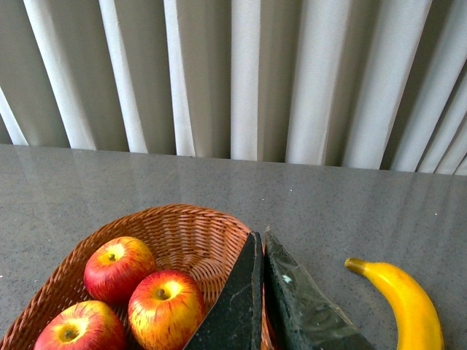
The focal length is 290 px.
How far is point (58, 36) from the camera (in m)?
0.555
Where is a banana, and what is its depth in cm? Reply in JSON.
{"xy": [419, 327], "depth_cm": 29.5}
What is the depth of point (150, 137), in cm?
67.9
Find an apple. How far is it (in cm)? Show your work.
Pixel: (166, 306)
Endpoints: (128, 309), (205, 309)
Size in pixels = 205 − 128 = 77 px
Actual size ≈ 7.0 cm
Depth = focal length × actual size ÷ size in pixels = 290 × 7.0 ÷ 77 = 26.4 cm
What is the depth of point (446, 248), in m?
0.444
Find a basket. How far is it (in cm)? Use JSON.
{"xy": [198, 240], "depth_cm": 40.3}
